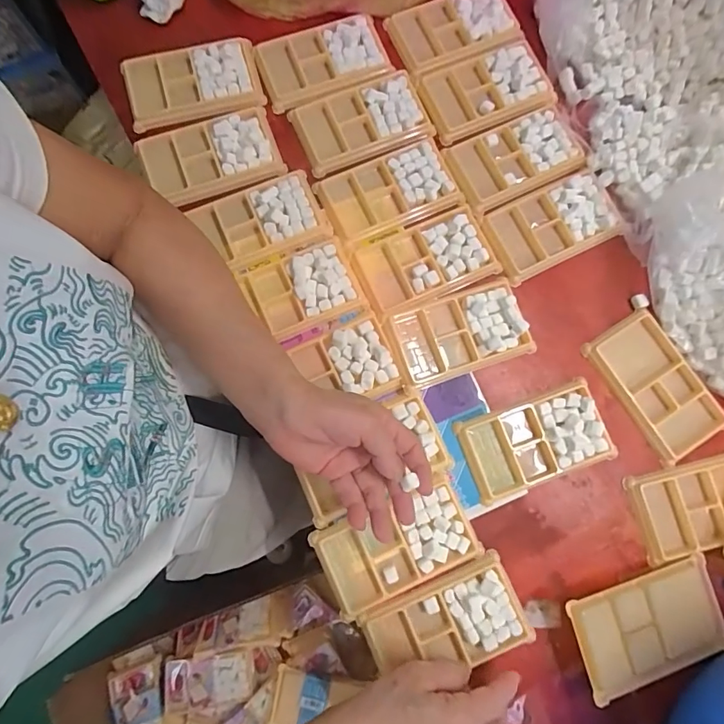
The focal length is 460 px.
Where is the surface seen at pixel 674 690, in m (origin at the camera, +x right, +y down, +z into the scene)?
(0.269, 0.283, 0.394)

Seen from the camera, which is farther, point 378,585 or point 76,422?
point 378,585

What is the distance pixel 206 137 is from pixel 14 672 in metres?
0.46

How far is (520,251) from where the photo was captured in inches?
18.25

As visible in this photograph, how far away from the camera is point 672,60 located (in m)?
0.50

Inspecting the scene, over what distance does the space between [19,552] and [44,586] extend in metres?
0.02

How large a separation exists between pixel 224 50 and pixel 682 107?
0.50m

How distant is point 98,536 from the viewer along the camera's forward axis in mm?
260

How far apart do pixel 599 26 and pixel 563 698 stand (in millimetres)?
669

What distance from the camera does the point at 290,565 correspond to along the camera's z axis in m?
0.84

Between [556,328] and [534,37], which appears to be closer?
[556,328]

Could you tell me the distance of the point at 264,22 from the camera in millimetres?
508

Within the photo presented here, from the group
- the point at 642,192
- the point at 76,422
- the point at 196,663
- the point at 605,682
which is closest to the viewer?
the point at 76,422

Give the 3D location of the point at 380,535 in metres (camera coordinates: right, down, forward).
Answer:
(0.014, 0.136, 0.358)

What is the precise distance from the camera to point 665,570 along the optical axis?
1.340 feet

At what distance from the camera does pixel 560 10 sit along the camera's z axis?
50.5 centimetres

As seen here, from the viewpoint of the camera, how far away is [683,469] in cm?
43.3

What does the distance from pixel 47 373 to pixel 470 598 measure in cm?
36.2

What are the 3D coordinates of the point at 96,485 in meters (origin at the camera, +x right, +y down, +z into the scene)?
(-0.153, 0.071, 0.265)

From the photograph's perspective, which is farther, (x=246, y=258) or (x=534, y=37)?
(x=534, y=37)

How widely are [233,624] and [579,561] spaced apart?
0.52 metres

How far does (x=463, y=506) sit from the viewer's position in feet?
1.40

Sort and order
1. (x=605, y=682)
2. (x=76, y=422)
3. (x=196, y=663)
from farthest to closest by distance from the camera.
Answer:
(x=196, y=663), (x=605, y=682), (x=76, y=422)
